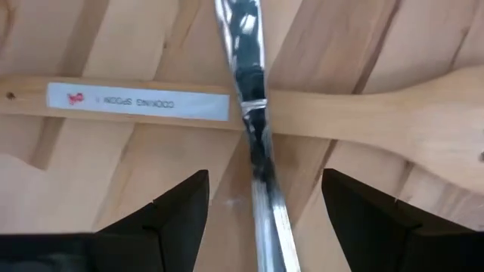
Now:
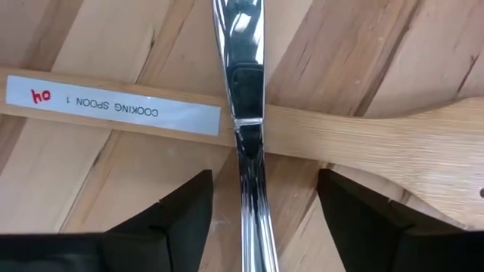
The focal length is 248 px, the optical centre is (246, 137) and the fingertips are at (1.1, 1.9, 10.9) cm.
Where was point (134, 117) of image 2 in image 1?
[154, 110]
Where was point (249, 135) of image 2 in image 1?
[256, 120]
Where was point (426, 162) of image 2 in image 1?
[425, 132]
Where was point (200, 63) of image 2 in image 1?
[208, 58]
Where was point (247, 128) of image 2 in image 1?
[254, 113]
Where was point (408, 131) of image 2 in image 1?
[405, 104]
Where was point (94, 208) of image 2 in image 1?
[125, 193]
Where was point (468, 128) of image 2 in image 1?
[462, 96]
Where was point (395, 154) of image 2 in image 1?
[394, 126]
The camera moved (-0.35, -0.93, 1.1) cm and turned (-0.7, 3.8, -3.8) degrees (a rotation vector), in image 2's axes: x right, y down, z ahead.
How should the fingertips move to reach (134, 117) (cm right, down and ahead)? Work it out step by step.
Match in image 1: (154, 110)
Lens distortion: small
Corrected for the turn = (154, 110) rotated by (0.7, -3.8, 3.8) degrees = (137, 99)
Disparity in y = 99 - 117 = -18 px
Pixels from centre = 99 - 137 = -38 px
Depth = (focal length * move down - pixels from centre * move ahead) / disparity = (248 * (-0.93) - (-38) * 1.1) / (-18) = (-230.64 - (-41.8)) / (-18) = -188.84 / (-18) = 10.5 cm
Right of the camera = (x - centre x) * depth / focal length = (134 - 246) * 10.5 / 248 = -4.7 cm
Down from the camera = (y - centre y) * depth / focal length = (117 - 137) * 10.5 / 248 = -0.8 cm
From the fingertips = (right, down, depth) - fingertips = (-4.7, -0.8, 10.5) - (1.1, 1.9, 10.9) = (-5.8, -2.7, -0.4) cm
Is that point where the fingertips would close? no
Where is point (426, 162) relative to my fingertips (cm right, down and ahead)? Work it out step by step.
Match in image 1: (425, 132)
Lens distortion: small
Corrected for the turn = (425, 132) rotated by (0.7, -3.8, 3.8) degrees = (401, 140)
Disparity in x = 401 - 426 = -25 px
Pixels from centre = 401 - 246 = 155 px
Depth = (focal length * move right - pixels from centre * move ahead) / disparity = (248 * (-0.35) - 155 * 1.1) / (-25) = (-86.8 - 170.5) / (-25) = -257.3 / (-25) = 10.3 cm
Right of the camera = (x - centre x) * depth / focal length = (426 - 246) * 10.3 / 248 = 7.5 cm
Down from the camera = (y - centre y) * depth / focal length = (162 - 137) * 10.3 / 248 = 1.0 cm
From the fingertips = (right, down, depth) - fingertips = (7.5, 1.0, 10.3) - (1.1, 1.9, 10.9) = (6.4, -0.9, -0.6) cm
Is that point where the fingertips would close? no
